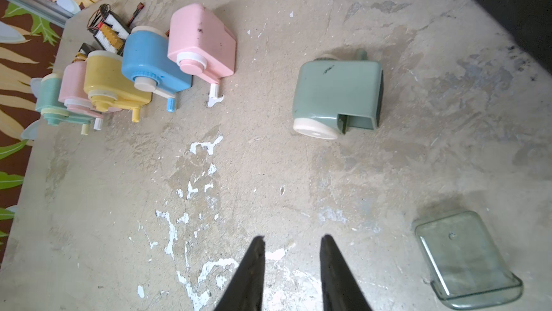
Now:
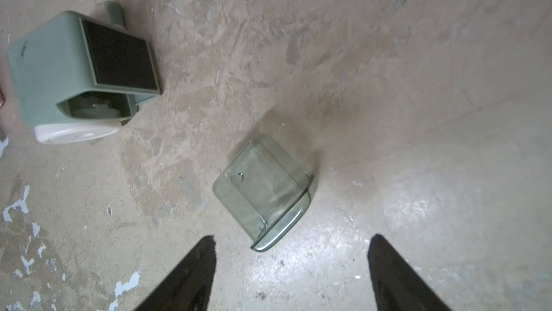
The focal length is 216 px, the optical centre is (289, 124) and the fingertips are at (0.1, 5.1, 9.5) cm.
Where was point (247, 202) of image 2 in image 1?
[448, 260]
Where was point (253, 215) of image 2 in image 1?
[452, 274]
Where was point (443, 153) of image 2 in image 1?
out of view
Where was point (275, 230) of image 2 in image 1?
[474, 299]
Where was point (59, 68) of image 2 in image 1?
[354, 94]
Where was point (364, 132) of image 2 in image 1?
out of view
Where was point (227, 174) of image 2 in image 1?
[437, 227]
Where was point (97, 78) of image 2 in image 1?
[375, 111]
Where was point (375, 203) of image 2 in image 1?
out of view
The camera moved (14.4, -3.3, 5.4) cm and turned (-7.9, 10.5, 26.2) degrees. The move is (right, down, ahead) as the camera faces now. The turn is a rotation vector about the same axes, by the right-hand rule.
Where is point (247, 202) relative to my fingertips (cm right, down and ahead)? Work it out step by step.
Same point in image 1: (448, 260)
Lens distortion: small
Corrected for the turn = (448, 260) rotated by (7.9, -10.5, -26.2) degrees = (418, 149)
Parallax in x = 418 − 247 = 171 px
Pixels from centre = 418 − 289 = 129 px
Depth = (focal length × move right − pixels from centre × move ahead) ÷ parallax = (216 × 14.4 − 129 × 5.4) ÷ 171 = (3110.4 − 696.6) ÷ 171 = 2413.8 ÷ 171 = 14.1 cm
Right of the camera ≈ -2.7 cm
Down from the camera ≈ 4.7 cm
From the fingertips = (right, down, depth) − fingertips = (-2.7, 4.7, 14.1) − (0.1, 5.1, 9.5) = (-2.8, -0.4, 4.6) cm
Would closing now pinch that exact spot? no
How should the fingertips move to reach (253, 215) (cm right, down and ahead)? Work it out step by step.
Same point in image 1: (452, 274)
Lens distortion: small
Corrected for the turn = (452, 274) rotated by (7.9, -10.5, -26.2) degrees = (424, 157)
Parallax in x = 424 − 253 = 171 px
Pixels from centre = 424 − 289 = 135 px
Depth = (focal length × move right − pixels from centre × move ahead) ÷ parallax = (216 × 14.4 − 135 × 5.4) ÷ 171 = (3110.4 − 729) ÷ 171 = 2381.4 ÷ 171 = 13.9 cm
Right of the camera ≈ -2.3 cm
Down from the camera ≈ 5.5 cm
From the fingertips = (right, down, depth) − fingertips = (-2.3, 5.5, 13.9) − (0.1, 5.1, 9.5) = (-2.4, 0.4, 4.4) cm
Would closing now pinch that exact spot? no
